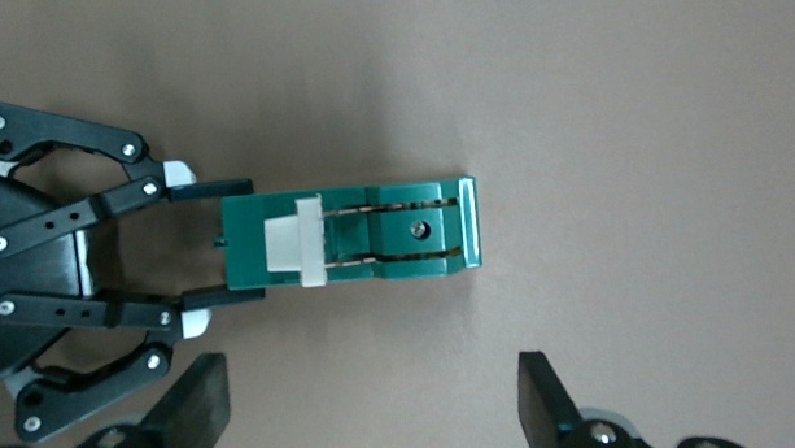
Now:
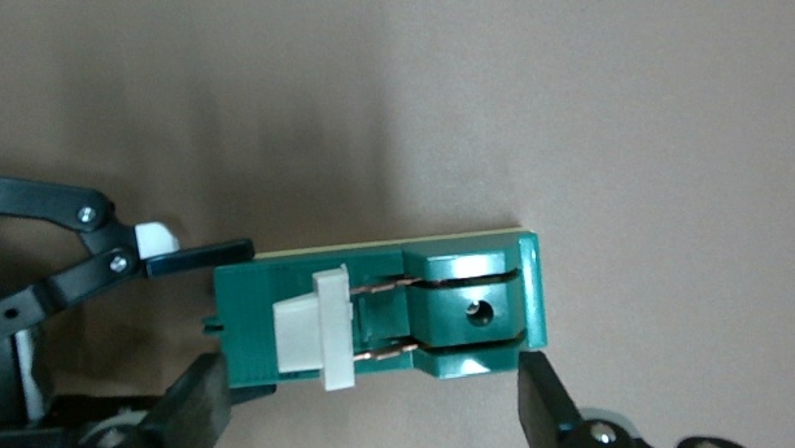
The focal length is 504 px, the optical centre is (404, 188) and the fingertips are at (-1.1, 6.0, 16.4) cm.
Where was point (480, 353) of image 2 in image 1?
[421, 261]
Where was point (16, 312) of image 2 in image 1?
[77, 215]
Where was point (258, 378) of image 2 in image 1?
[252, 283]
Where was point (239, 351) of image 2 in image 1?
[238, 261]
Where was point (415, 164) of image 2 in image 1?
[383, 122]
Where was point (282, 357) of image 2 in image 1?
[270, 260]
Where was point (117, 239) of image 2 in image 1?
[150, 170]
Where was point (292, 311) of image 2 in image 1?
[278, 225]
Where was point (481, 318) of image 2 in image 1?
[422, 234]
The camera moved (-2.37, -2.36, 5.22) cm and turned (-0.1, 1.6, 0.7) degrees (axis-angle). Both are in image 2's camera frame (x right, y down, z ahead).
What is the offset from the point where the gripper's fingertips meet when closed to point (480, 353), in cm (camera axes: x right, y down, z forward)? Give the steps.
In image 1: (421, 261)
Lens distortion: small
Without the rotation = (421, 261) rotated by (0.1, -1.6, -0.7) degrees = (408, 260)
Shift in y = 260 - 353 = -93 px
Pixels from centre = 260 - 188 = 72 px
Depth = (focal length × move down - pixels from centre × move ahead) / shift = (504 × (-2.36) - 72 × 5.22) / (-93) = (-1189.44 - 375.84) / (-93) = -1565.28 / (-93) = 16.8 cm
Right of the camera = (x - centre x) × depth / focal length = (480 - 404) × 16.8 / 504 = 2.5 cm
Down from the camera = (y - centre y) × depth / focal length = (353 - 188) × 16.8 / 504 = 5.5 cm
From the fingertips = (right, down, depth) - fingertips = (2.5, 5.5, 16.8) - (-1.1, 6.0, 16.4) = (3.6, -0.5, 0.4) cm
Would closing now pinch that exact spot? maybe
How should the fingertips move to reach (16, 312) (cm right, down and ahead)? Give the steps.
In image 1: (77, 215)
Lens distortion: small
Without the rotation = (77, 215) rotated by (0.1, -1.6, -0.7) degrees = (57, 219)
Shift in y = 219 - 312 = -93 px
Pixels from centre = 219 - 188 = 31 px
Depth = (focal length × move down - pixels from centre × move ahead) / shift = (504 × (-2.36) - 31 × 5.22) / (-93) = (-1189.44 - 161.82) / (-93) = -1351.26 / (-93) = 14.5 cm
Right of the camera = (x - centre x) × depth / focal length = (16 - 404) × 14.5 / 504 = -11.2 cm
Down from the camera = (y - centre y) × depth / focal length = (312 - 188) × 14.5 / 504 = 3.6 cm
From the fingertips = (right, down, depth) - fingertips = (-11.2, 3.6, 14.5) - (-1.1, 6.0, 16.4) = (-10.1, -2.4, -1.9) cm
Would closing now pinch that exact spot? no
